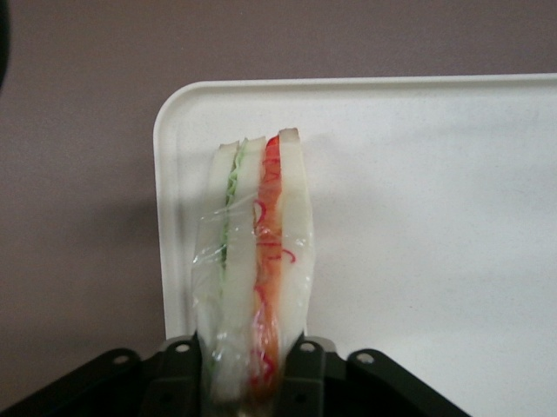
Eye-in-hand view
Operator: Find a sandwich and give the pixel.
Robot: <257, 261>
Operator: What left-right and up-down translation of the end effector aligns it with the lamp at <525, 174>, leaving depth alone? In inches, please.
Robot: No lamp in this image.
